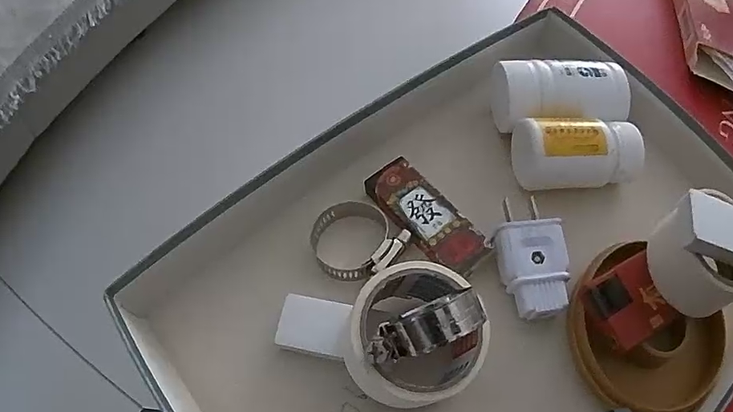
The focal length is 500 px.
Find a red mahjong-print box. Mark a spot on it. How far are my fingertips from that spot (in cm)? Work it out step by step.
Where the fingertips would meet: at (382, 403), depth ≈ 13.1 cm
Red mahjong-print box: at (424, 216), depth ≈ 21.7 cm
Ahead = object depth - fingertip depth = 21.7 - 13.1 = 8.6 cm
Right of the fingertips ≈ 1.8 cm
Down from the fingertips ≈ -6.1 cm
Total distance = sqrt(ahead^2 + right^2 + down^2) = sqrt(8.6^2 + 1.8^2 + (-6.1)^2) = 10.7 cm
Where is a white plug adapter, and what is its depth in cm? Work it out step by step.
Position in the image: (530, 255)
Opposite edges: (525, 219), (543, 317)
Size in pixels = sqrt((543 - 525)^2 + (317 - 219)^2) = 100 px
Actual size ≈ 4.2 cm
Depth = focal length * actual size / size in pixels = 500 * 4.2 / 100 = 21.0 cm
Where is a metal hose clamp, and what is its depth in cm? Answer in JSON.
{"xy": [344, 240], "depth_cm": 22.4}
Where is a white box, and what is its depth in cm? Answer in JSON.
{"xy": [728, 236], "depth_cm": 15.3}
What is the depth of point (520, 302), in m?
0.200
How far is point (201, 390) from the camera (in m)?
0.199
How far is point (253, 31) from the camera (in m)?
0.885
